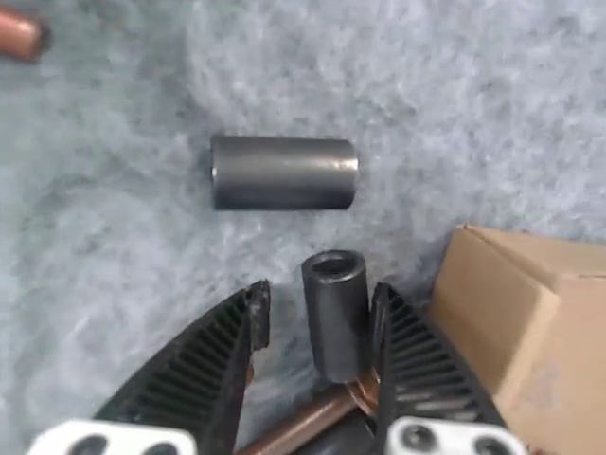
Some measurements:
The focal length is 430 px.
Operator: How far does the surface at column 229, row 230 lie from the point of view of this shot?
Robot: Roughly 13.1 centimeters.
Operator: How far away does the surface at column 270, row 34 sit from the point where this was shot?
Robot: Maybe 11.9 centimeters.
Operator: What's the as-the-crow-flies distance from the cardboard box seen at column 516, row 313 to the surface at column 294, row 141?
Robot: About 7.7 centimeters, straight-line.
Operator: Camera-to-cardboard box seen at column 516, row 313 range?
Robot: The camera is 11.6 centimeters from the cardboard box seen at column 516, row 313.
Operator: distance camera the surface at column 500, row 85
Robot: Depth: 14.3 centimeters.
